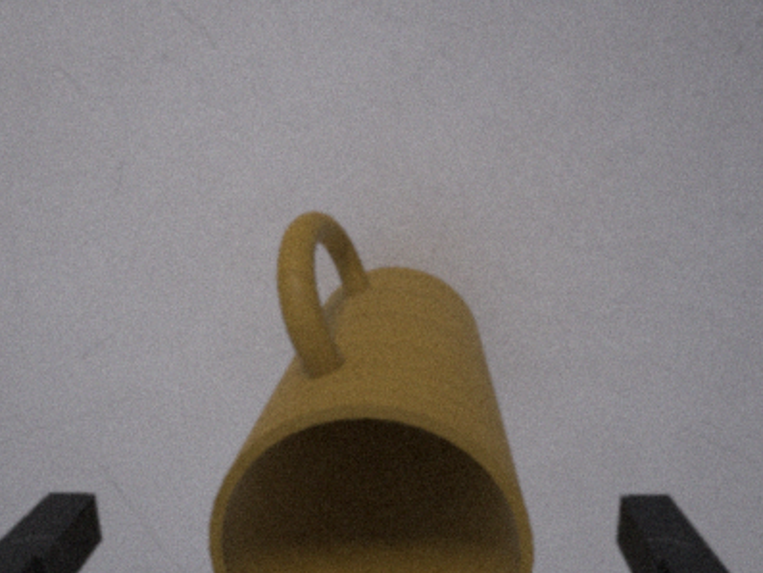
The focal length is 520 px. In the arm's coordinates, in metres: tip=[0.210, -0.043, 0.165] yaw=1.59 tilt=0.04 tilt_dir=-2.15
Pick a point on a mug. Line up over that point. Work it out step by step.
Mug: at (369, 468)
Going straight down, the gripper lands at: (394, 297)
Error right in the picture ≈ -0.008 m
Error up in the picture ≈ -0.058 m
Picture right, in the arm's axes = (cos(yaw), sin(yaw)) = (cos(1.59), sin(1.59)) = (-0.019, 1.000)
Picture up, in the arm's axes = (-sin(yaw), cos(yaw)) = (-1.000, -0.019)
Move = error right × picture right + error up × picture up = -0.008 × (-0.019, 1.000) + (-0.058) × (-1.000, -0.019) = (0.058, -0.007) m
New position = tip + move = (0.210, -0.043) + (0.058, -0.007) = (0.268, -0.050) m
Length of the move = √(0.058² + (-0.007)²) = 0.058 m
Lined up before the move (within 0.02 m)? 0.058 ≥ 0.02, so no
